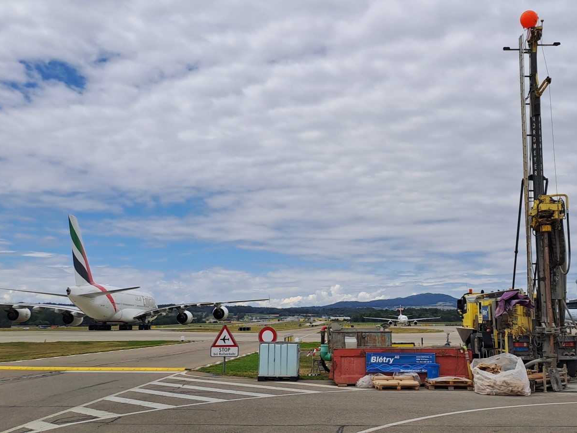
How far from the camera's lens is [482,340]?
66.2ft

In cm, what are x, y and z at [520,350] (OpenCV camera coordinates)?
(729, 421, 1757)

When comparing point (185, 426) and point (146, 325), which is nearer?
point (185, 426)

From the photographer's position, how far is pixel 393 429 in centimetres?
963

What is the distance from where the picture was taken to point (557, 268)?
18068mm

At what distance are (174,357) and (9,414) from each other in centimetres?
1571

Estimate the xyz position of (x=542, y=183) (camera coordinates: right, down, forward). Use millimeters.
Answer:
(8677, -1142, 18994)

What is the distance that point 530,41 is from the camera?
2021cm

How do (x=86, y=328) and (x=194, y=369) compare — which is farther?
(x=86, y=328)

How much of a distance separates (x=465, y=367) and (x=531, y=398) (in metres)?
3.24

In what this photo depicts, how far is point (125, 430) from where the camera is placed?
1016cm

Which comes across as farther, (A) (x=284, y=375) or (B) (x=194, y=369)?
(B) (x=194, y=369)

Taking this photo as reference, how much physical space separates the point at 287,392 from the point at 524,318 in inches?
321

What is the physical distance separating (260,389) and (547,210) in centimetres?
1023

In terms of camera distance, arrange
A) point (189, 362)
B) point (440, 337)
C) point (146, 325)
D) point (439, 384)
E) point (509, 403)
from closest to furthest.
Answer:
point (509, 403), point (439, 384), point (189, 362), point (440, 337), point (146, 325)

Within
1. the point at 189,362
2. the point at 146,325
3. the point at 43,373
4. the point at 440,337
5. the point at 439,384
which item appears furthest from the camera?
the point at 146,325

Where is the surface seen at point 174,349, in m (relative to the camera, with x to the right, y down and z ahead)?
(-6.31, 7.49, 33.84)

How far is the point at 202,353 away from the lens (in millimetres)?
30669

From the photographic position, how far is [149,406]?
42.0 ft

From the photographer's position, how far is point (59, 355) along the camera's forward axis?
29280mm

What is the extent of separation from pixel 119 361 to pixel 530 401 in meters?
18.2

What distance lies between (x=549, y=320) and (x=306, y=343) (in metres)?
24.6

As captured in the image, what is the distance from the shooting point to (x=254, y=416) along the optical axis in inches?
442
